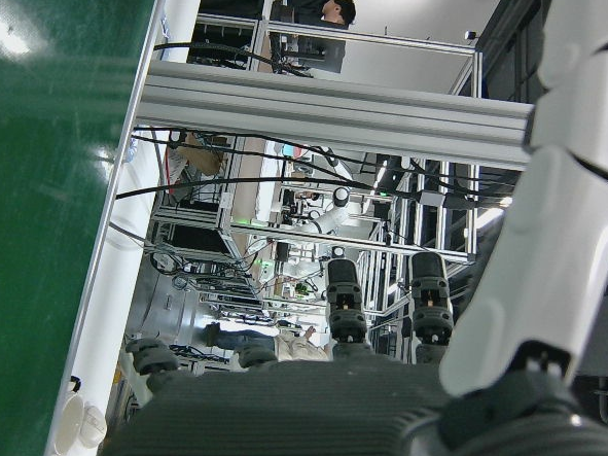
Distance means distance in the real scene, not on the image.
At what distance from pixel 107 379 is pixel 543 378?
1.148m

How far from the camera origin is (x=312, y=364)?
0.384 feet

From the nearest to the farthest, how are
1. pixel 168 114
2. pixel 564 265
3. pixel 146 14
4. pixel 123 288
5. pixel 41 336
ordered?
pixel 564 265 → pixel 41 336 → pixel 146 14 → pixel 168 114 → pixel 123 288

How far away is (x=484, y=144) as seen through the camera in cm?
48.4

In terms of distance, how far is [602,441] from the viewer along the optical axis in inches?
3.01

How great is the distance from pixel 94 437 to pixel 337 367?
1063 millimetres

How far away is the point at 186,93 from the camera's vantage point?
0.492 metres

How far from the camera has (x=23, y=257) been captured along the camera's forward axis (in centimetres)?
22.0

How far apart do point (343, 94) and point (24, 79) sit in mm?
340

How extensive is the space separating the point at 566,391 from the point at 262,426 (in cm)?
5.4

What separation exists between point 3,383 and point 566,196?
9.42 inches

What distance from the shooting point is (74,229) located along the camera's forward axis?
0.270m

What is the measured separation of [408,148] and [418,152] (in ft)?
0.040

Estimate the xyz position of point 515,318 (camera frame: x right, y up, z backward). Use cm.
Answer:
(3.8, -1.6, -8.5)

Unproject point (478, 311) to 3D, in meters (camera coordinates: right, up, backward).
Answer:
(0.033, -0.016, -0.091)

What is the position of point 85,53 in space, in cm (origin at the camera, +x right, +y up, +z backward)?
(-11.7, 9.4, -25.7)

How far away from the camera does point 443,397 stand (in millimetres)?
101

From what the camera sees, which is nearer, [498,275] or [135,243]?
[498,275]

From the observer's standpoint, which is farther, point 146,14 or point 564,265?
point 146,14

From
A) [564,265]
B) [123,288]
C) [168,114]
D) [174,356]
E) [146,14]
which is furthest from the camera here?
[123,288]

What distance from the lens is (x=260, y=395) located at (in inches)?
3.93

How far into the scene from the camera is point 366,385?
10.5cm

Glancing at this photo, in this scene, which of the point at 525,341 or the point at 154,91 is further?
the point at 154,91
